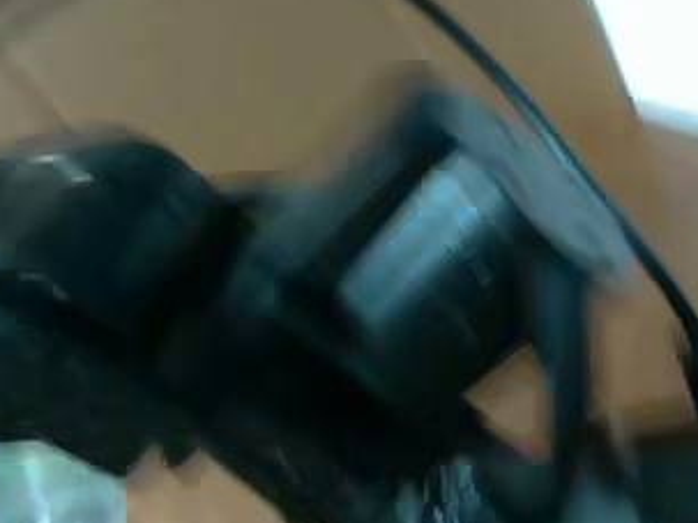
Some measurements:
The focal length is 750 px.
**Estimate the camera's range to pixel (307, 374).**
around 195 mm

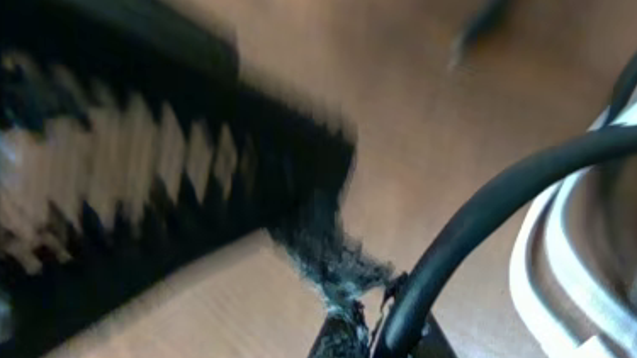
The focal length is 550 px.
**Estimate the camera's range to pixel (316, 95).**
around 232 mm

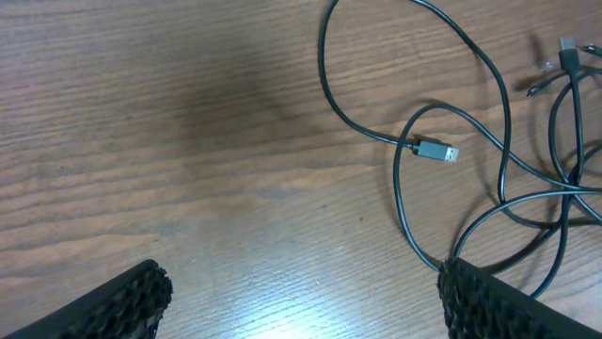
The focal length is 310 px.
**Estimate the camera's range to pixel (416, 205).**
around 264 mm

